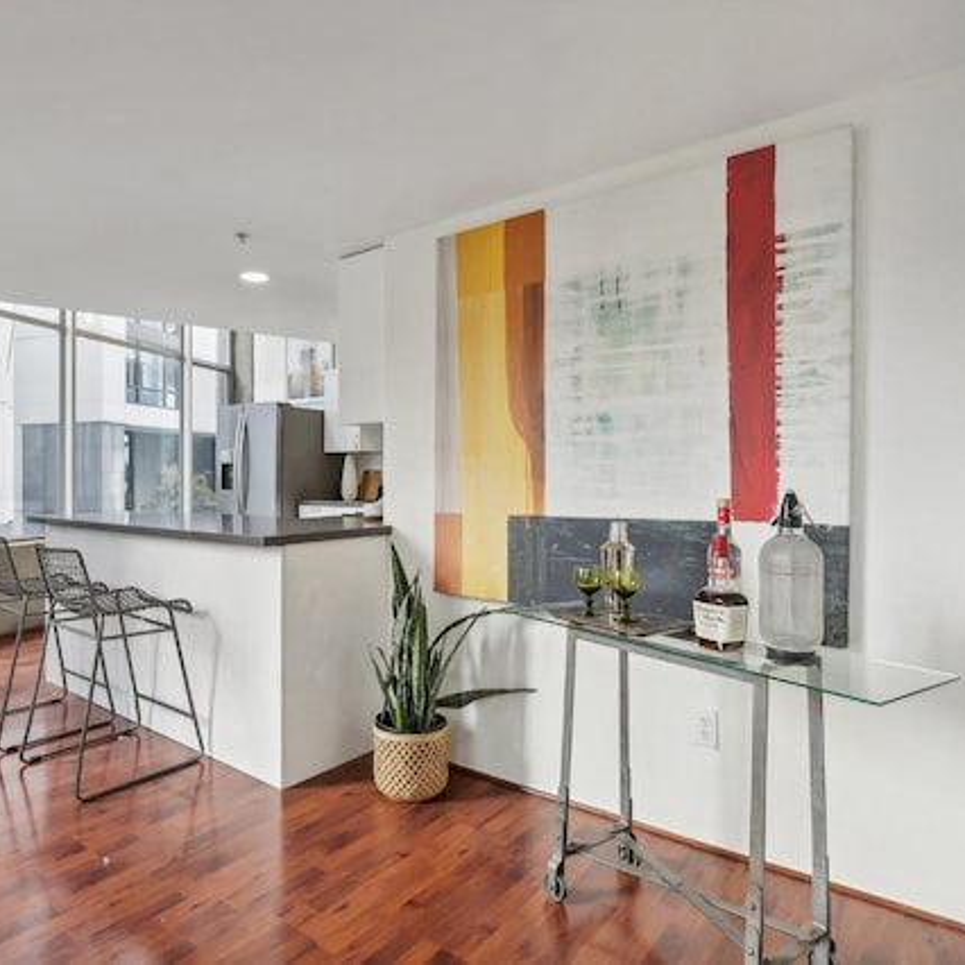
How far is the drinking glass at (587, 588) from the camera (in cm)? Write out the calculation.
Edges: (585, 564), (592, 615)
Real span ≈ 15.3 cm
Span in the image = √((592 − 585)² + (615 − 564)²) = 51 px
Focal length ≈ 720 px
Distance = focal length × real span / span in the image = 720 × 15.3 / 51 = 216.0 cm
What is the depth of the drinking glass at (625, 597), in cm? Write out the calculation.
Edges: (622, 569), (628, 623)
Real span ≈ 15.3 cm
Span in the image = √((628 − 622)² + (623 − 569)²) = 54 px
Distance = focal length × real span / span in the image = 720 × 15.3 / 54 = 204.0 cm
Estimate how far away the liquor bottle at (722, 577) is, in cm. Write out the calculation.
Edges: (721, 498), (721, 650)
Real span ≈ 37.8 cm
Span in the image = 650 − 498 = 152 px
Distance = focal length × real span / span in the image = 720 × 37.8 / 152 = 179.1 cm
